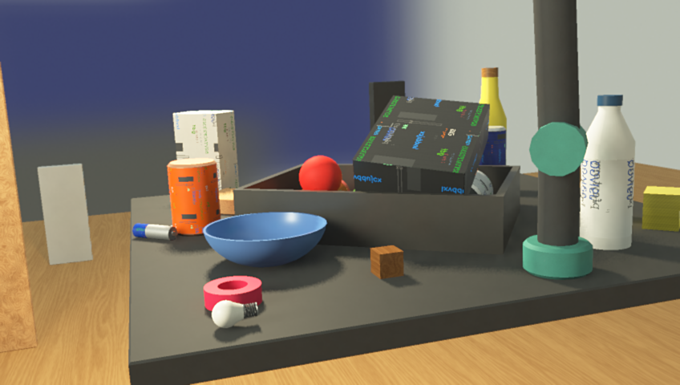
Tell me how far into the scene the spot at pixel (639, 221) sits, measured from the camera. [centimeters]
=> 96.2 centimetres
So which is further, the bottle at (608, 178) or the battery at (155, 232)?
=> the battery
I want to know how far the box at (422, 147) is from the camera. [centimeters]
=> 89.7 centimetres
What is the distance between the box at (422, 147) and the spot at pixel (639, 221), measured point to point (centimeters)?
=> 35.0 centimetres
which one closer to camera, the spot at pixel (454, 122) or the spot at pixel (10, 367)?
=> the spot at pixel (454, 122)
Give the depth of the spot at pixel (482, 165) relative to the camera. [centimeters]
=> 106.7 centimetres
Can you tell me which is farther away, the spot at pixel (479, 177) or the spot at pixel (148, 374)?
=> the spot at pixel (479, 177)
